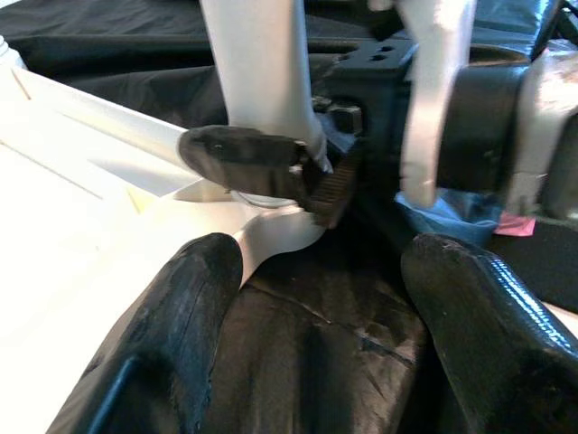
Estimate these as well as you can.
distant one of point (x=512, y=112), point (x=142, y=134) = point (x=142, y=134)
farther of point (x=422, y=150) and point (x=196, y=150) = point (x=196, y=150)
proximity winner point (x=161, y=110) vs point (x=497, y=161) = point (x=497, y=161)
Distance (point (x=196, y=150), point (x=512, y=112)) (millimeters) = 113
depth to point (x=190, y=298) (millimeters) = 68
